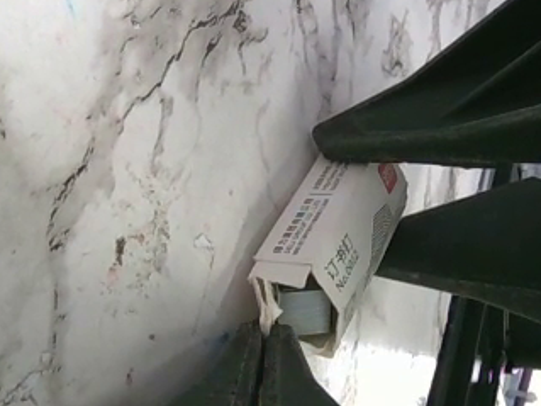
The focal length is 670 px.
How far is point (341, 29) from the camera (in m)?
0.197
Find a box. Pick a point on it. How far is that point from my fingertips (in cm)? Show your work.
Where the fingertips would meet: pixel (265, 339), depth ≈ 14.9 cm
Box: pixel (321, 253), depth ≈ 14.7 cm
Ahead = object depth − fingertip depth = 14.7 − 14.9 = -0.2 cm
Right of the fingertips ≈ 1.2 cm
Down from the fingertips ≈ -1.9 cm
Total distance = √(ahead² + right² + down²) = √((-0.2)² + 1.2² + (-1.9)²) = 2.3 cm
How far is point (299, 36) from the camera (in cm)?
17.3
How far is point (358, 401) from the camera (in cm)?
21.5
